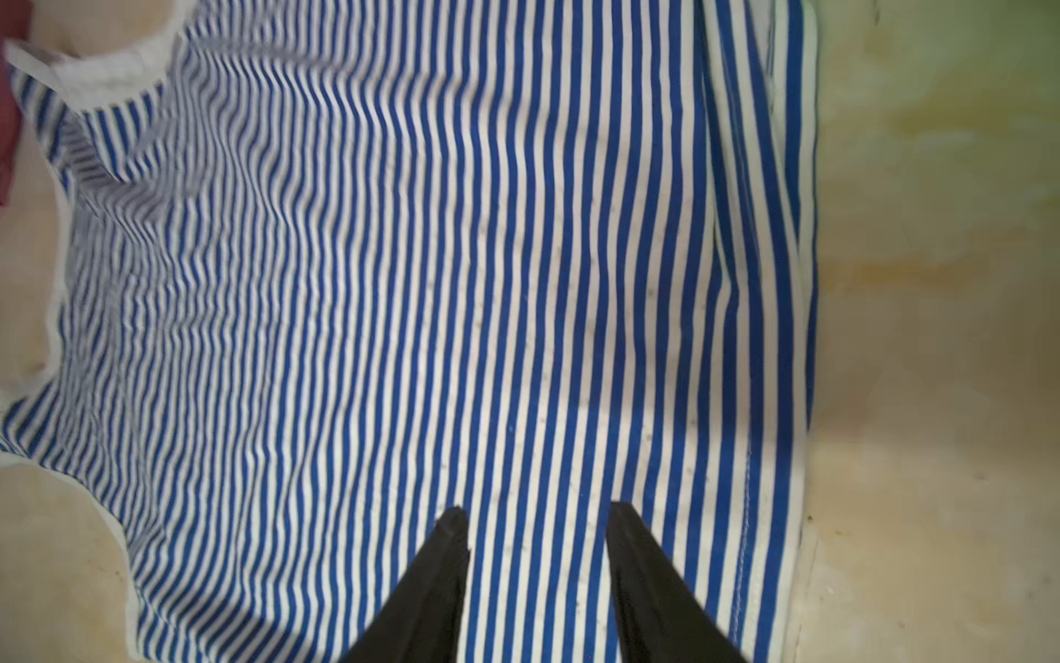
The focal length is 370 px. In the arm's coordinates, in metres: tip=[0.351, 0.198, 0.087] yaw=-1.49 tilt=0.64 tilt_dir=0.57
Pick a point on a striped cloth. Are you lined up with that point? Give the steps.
Striped cloth: at (401, 287)
Spot straight below the gripper: (584, 462)
Offset right in the picture ≈ -0.094 m
Offset up in the picture ≈ 0.077 m
Picture right, in the arm's axes = (cos(yaw), sin(yaw)) = (cos(-1.49), sin(-1.49)) = (0.081, -0.997)
Picture up, in the arm's axes = (-sin(yaw), cos(yaw)) = (0.997, 0.081)
Move = offset right × picture right + offset up × picture up = -0.094 × (0.081, -0.997) + 0.077 × (0.997, 0.081) = (0.069, 0.100) m
New position = tip + move = (0.351, 0.198) + (0.069, 0.100) = (0.420, 0.298) m
Distance to move = √(0.069² + 0.100²) = 0.121 m
Lined up (within 0.02 m)? 0.121 ≥ 0.02, so no
